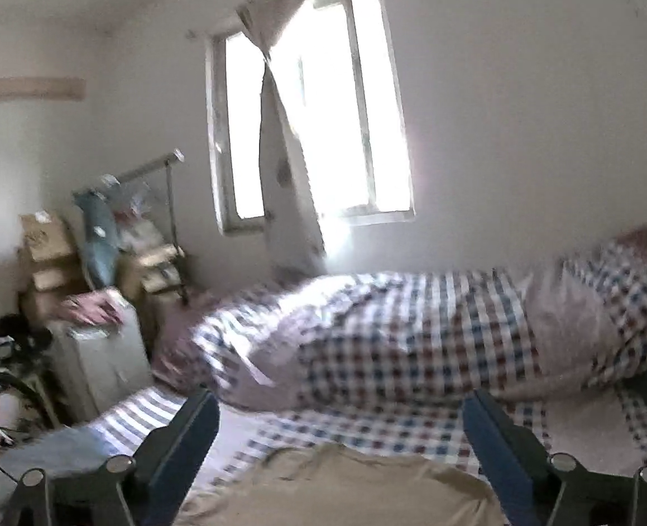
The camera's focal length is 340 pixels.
**Question:** The surface at x=460, y=415 closer than the surface at x=151, y=206?
A: No B: Yes
**Answer:** B

**Question:** The surface at x=507, y=376 is how far from the surface at x=151, y=206?
A: 278 centimetres B: 425 centimetres C: 182 centimetres D: 650 centimetres
**Answer:** C

**Question:** I want to know how far the surface at x=354, y=350 is from the camera.
A: 89 centimetres B: 173 centimetres C: 339 centimetres
**Answer:** A

**Question:** depth check: the surface at x=593, y=148 beyond the surface at x=507, y=376?
A: No B: Yes
**Answer:** B

**Question:** Tell me how far into the scene the surface at x=607, y=382 sits, measured from the camera.
A: 36 centimetres B: 20 centimetres C: 11 centimetres D: 63 centimetres
**Answer:** D

**Question:** Tell me the distance between the surface at x=607, y=382 and the surface at x=484, y=301.
A: 43 centimetres B: 23 centimetres C: 7 centimetres D: 13 centimetres
**Answer:** A

